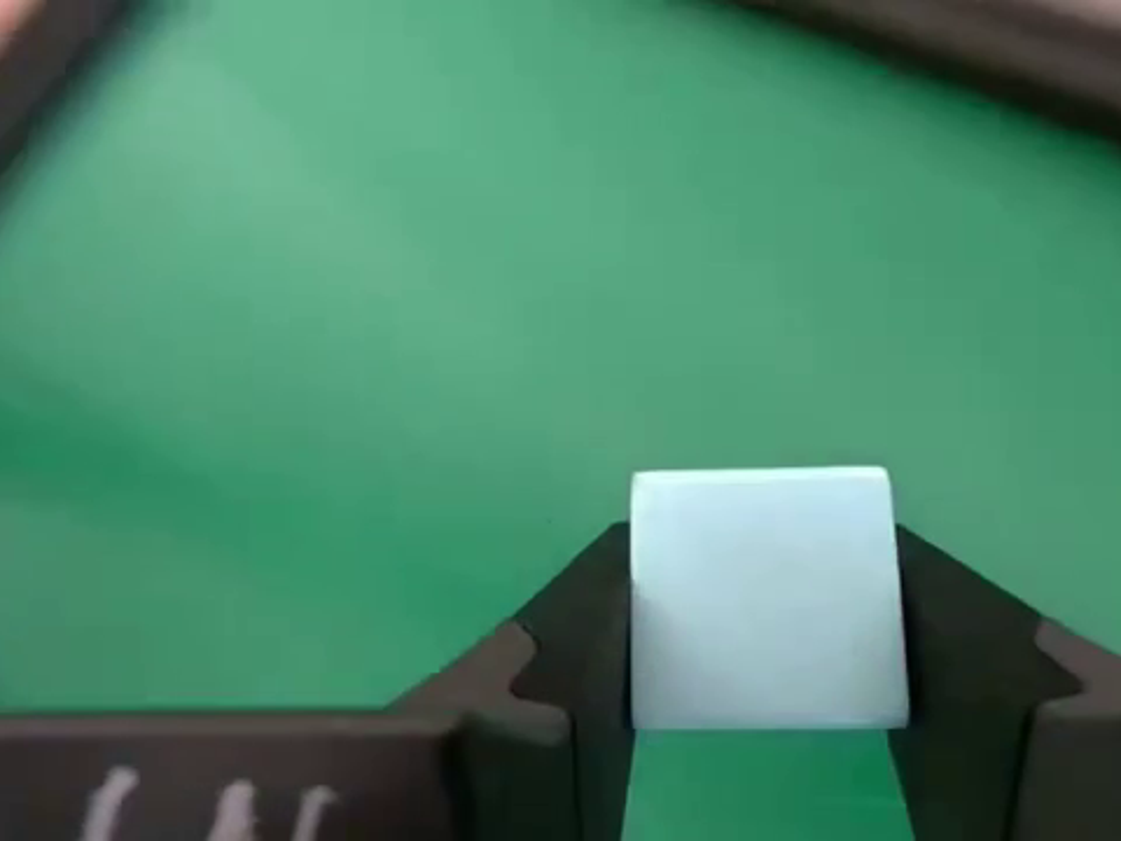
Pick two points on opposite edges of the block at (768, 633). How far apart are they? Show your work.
Actual size ≈ 3.0 cm
Edges: (767, 471), (769, 728)
Size in pixels = √((769 − 767)² + (728 − 471)²) = 257 px
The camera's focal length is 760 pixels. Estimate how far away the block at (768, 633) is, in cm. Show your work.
Depth = focal length × actual size ÷ size in pixels = 760 × 3.0 ÷ 257 = 8.9 cm
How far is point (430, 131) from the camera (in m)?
0.253
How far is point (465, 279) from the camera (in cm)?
22.8
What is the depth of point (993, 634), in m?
0.070
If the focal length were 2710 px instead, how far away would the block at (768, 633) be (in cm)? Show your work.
Depth = focal length × actual size ÷ size in pixels = 2710 × 3.0 ÷ 257 = 31.6 cm
